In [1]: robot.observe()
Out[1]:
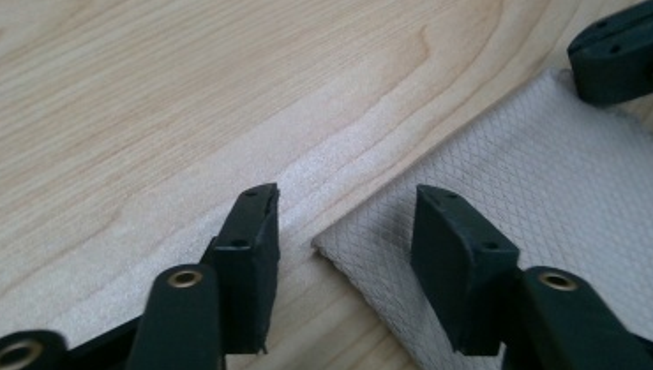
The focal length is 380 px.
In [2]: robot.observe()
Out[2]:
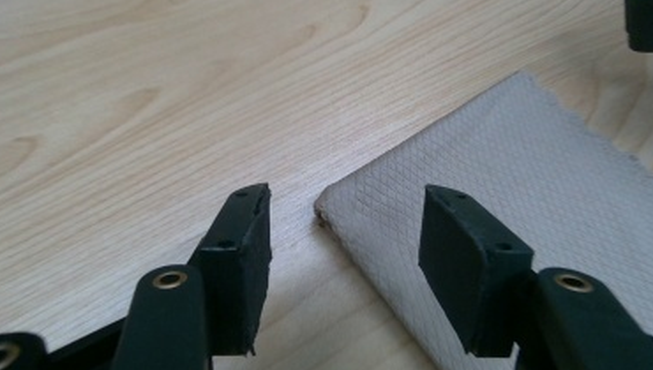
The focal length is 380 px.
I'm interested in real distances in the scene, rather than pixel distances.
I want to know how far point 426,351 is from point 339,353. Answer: Approx. 2.6cm.
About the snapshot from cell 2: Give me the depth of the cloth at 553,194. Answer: Approx. 15.2cm.
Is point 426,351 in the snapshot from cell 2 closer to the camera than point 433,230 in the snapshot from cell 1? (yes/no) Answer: No.
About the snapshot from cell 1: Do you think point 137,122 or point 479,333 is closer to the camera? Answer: Point 479,333.
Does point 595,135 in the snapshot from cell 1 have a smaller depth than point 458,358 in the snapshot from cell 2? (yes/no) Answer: No.
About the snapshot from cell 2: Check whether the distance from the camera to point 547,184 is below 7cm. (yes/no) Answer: No.
